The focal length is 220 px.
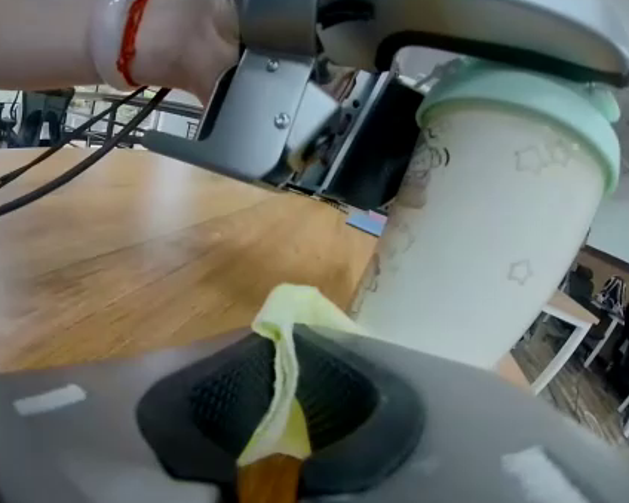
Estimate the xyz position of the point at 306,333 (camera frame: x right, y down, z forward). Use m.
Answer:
(-0.003, 0.030, 0.081)

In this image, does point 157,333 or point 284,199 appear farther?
point 284,199

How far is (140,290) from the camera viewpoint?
5.92 inches

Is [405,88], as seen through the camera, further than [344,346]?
Yes

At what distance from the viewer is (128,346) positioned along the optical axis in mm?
110

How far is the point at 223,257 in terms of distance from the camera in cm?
24.0

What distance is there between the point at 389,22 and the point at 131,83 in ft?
0.51

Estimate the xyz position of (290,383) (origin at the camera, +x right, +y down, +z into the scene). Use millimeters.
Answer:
(-8, 51, 81)

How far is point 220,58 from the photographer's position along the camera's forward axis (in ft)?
0.27

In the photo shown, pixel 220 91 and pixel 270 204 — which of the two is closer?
pixel 220 91

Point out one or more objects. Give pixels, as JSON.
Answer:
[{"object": "drink container", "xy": [487, 236]}]

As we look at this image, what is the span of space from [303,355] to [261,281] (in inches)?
6.28

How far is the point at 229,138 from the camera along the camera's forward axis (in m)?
0.09

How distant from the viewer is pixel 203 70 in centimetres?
8.6

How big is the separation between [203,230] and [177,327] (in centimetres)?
16.6

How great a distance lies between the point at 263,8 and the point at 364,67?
0.196ft

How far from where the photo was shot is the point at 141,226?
22.3 centimetres

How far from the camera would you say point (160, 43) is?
0.246ft
